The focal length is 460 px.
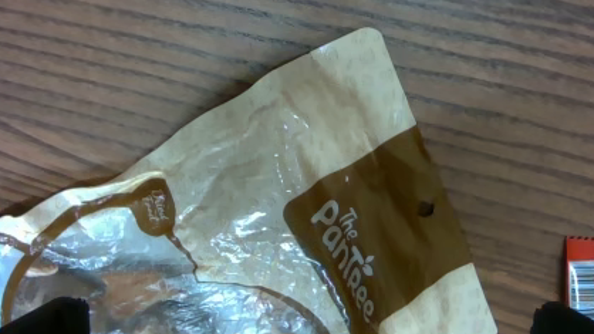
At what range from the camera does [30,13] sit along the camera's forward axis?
0.177 meters

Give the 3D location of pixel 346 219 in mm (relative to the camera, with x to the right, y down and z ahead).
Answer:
(19, 20, 176)

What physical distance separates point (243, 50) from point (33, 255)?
0.401ft

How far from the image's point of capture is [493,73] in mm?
172

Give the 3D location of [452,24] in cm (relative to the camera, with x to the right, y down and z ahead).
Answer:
(5.8, -5.3, 16.8)

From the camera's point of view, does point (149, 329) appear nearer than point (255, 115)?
No

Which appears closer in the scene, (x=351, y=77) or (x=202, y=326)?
(x=351, y=77)

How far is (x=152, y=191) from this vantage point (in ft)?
0.616

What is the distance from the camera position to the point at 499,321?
0.211m

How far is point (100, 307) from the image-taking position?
0.666ft

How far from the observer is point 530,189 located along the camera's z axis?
188mm

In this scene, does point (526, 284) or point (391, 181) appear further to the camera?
point (526, 284)

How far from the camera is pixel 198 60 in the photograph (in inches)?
7.03

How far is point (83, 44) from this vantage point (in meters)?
0.180

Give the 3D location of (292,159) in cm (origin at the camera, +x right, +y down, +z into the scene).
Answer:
(-0.2, -0.3, 16.8)

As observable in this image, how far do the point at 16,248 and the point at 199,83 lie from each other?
10.3 centimetres

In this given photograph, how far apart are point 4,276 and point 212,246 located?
3.54 inches

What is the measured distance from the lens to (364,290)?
7.27 inches

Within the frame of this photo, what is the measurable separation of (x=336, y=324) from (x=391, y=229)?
0.142ft

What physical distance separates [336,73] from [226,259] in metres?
0.084
